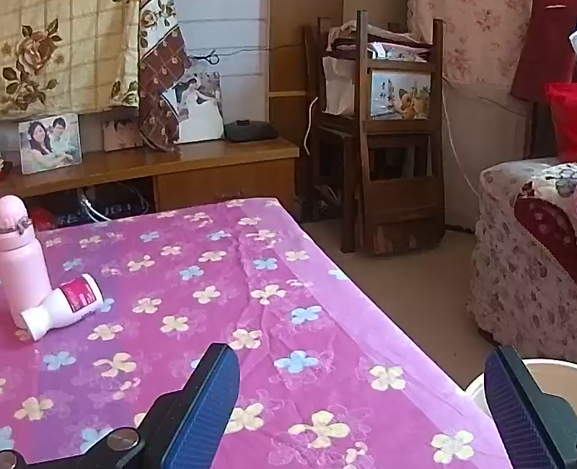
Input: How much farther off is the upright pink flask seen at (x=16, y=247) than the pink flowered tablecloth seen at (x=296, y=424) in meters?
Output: 0.11 m
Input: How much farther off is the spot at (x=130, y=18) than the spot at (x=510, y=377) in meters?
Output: 1.31 m
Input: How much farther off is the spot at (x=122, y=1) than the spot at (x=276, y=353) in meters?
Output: 0.94 m
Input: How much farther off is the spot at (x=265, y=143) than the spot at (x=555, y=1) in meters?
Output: 0.49 m
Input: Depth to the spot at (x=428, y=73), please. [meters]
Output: 1.57 m
